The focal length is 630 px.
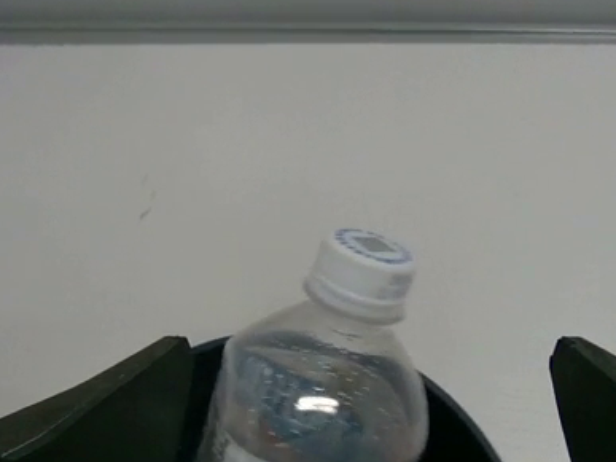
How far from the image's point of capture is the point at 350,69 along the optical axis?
633 millimetres

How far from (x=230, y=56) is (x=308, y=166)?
0.573ft

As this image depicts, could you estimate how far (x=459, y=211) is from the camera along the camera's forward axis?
527mm

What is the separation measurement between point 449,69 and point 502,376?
1.017 ft

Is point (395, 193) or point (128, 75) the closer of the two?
point (395, 193)

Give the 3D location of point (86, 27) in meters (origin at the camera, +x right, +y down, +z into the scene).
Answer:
(-0.247, -0.228, 0.748)

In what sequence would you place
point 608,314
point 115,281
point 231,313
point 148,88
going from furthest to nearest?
point 148,88 > point 115,281 > point 231,313 > point 608,314

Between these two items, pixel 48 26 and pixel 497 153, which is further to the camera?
pixel 48 26

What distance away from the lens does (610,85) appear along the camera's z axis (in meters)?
0.56

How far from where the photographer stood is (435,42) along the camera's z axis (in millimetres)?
629

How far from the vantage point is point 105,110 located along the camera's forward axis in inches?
26.53

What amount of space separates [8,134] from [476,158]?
0.48 meters

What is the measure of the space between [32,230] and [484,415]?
1.449 ft

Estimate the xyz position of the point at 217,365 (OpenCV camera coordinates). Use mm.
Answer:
(-34, 52, 243)

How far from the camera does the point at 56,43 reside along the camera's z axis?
745mm

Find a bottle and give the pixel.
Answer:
(370, 351)

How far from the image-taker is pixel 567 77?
1.882 feet

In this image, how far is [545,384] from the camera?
43.9 cm
